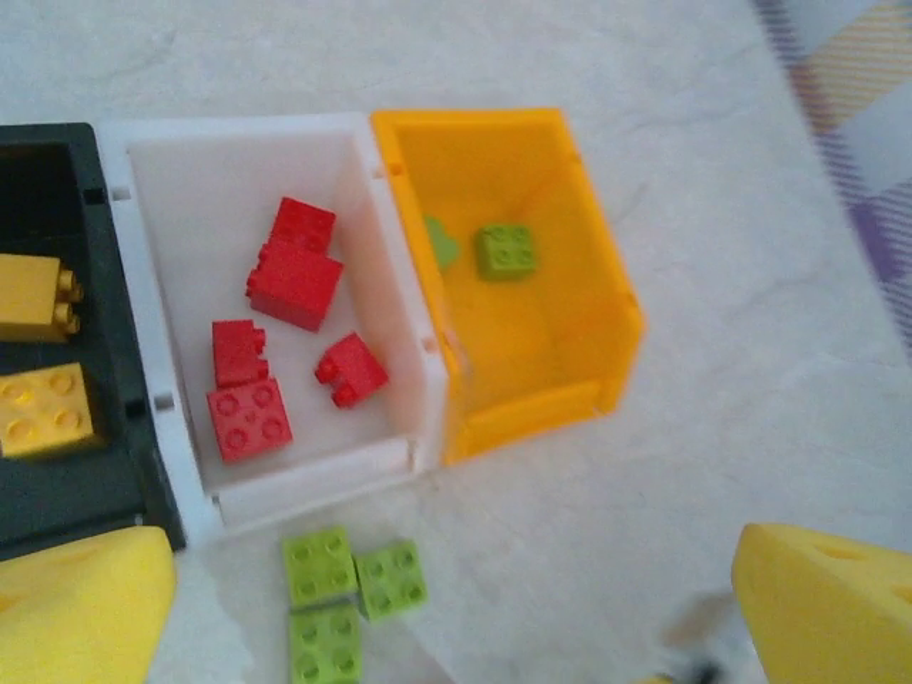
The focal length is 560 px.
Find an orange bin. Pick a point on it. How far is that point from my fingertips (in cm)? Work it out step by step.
Where the fingertips would meet: pixel (452, 555), depth ≈ 9.3 cm
Orange bin: pixel (535, 405), depth ≈ 30.4 cm
Forward = object depth - fingertip depth = 30.4 - 9.3 = 21.1 cm
Right of the fingertips ≈ 4.7 cm
Down from the fingertips ≈ -0.2 cm
Straight-line distance = sqrt(forward^2 + right^2 + down^2) = sqrt(21.1^2 + 4.7^2 + (-0.2)^2) = 21.6 cm
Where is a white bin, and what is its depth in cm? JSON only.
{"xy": [191, 173], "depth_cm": 26.3}
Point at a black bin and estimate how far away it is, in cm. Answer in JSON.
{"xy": [57, 500], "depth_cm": 25.2}
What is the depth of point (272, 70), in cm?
35.8
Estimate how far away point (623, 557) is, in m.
0.349
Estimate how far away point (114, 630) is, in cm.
7.8
